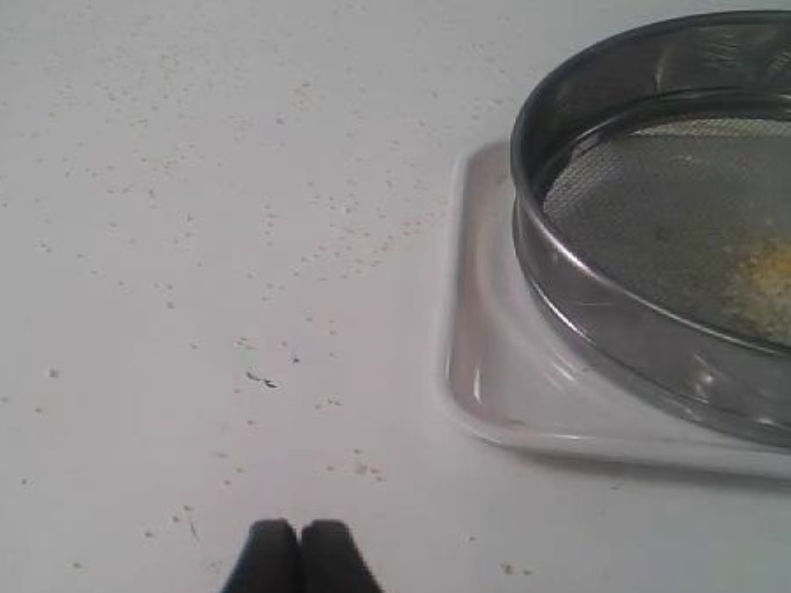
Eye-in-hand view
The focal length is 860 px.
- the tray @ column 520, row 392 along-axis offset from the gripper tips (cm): 18.8
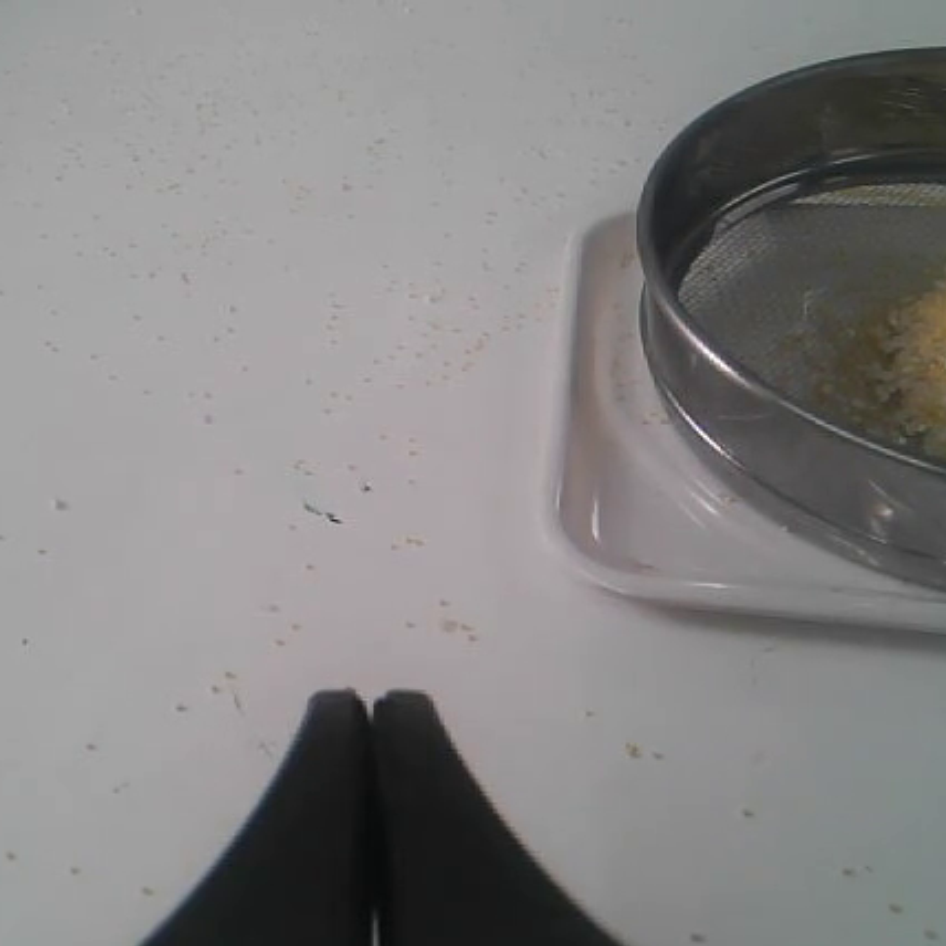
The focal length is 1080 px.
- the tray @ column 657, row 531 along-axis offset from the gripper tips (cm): 18.7
